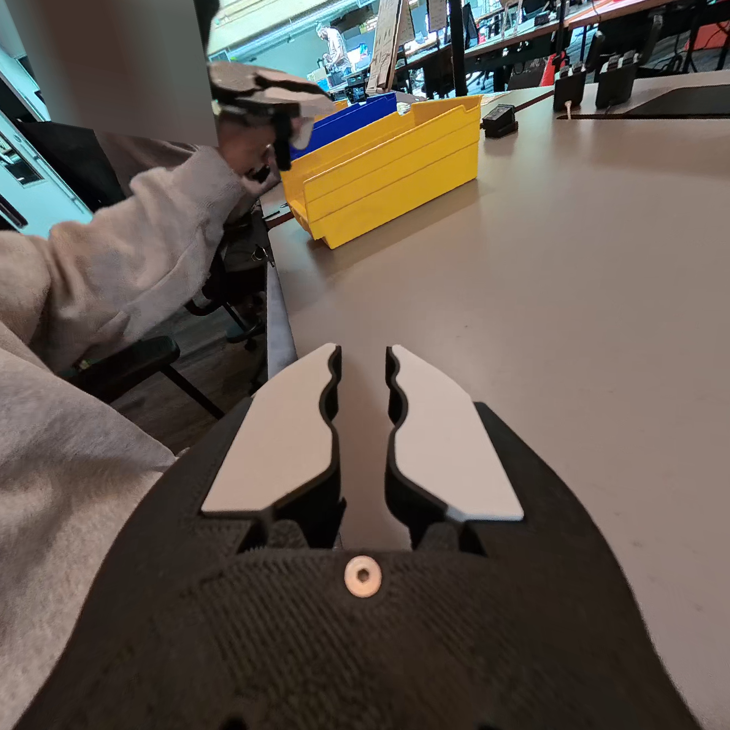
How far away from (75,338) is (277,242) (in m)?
0.357

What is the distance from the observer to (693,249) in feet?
0.803

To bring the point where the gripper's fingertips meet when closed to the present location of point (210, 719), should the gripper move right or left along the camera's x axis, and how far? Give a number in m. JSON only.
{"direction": "left", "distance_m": 0.018}

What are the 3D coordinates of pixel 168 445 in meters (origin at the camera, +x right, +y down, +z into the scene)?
(-0.908, 0.371, 1.413)

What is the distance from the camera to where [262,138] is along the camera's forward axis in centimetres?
40.2

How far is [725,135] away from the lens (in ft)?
1.128

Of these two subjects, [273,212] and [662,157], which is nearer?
[662,157]

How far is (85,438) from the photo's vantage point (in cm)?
22.1

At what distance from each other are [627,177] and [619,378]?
0.307 m

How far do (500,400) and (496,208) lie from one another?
12.15 inches

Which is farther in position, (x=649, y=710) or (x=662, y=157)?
(x=662, y=157)

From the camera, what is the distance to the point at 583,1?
193.1 cm

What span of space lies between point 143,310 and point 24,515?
29.6 centimetres

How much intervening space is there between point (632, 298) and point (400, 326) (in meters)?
0.181

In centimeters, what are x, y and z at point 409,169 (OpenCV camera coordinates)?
(6.4, -28.2, 44.2)

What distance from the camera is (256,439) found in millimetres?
80

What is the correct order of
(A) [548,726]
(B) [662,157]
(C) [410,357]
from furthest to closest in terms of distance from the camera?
(B) [662,157], (C) [410,357], (A) [548,726]

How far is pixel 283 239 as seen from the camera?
1.958 ft

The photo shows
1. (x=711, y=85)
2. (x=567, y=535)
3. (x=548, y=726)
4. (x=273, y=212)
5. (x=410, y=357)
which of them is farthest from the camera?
(x=273, y=212)

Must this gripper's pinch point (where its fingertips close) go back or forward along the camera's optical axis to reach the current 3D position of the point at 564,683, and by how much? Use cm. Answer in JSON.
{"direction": "back", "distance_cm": 10.5}

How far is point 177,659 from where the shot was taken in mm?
41

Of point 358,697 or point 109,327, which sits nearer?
point 358,697

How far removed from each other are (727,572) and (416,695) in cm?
16.6

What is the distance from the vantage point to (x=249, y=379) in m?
1.552

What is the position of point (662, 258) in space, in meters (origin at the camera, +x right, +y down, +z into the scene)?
(0.241, -0.086, 0.249)

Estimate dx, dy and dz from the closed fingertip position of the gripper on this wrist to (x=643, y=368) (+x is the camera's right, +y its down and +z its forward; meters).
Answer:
(0.174, 0.009, 0.046)

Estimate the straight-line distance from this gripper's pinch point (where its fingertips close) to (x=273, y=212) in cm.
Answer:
70.7
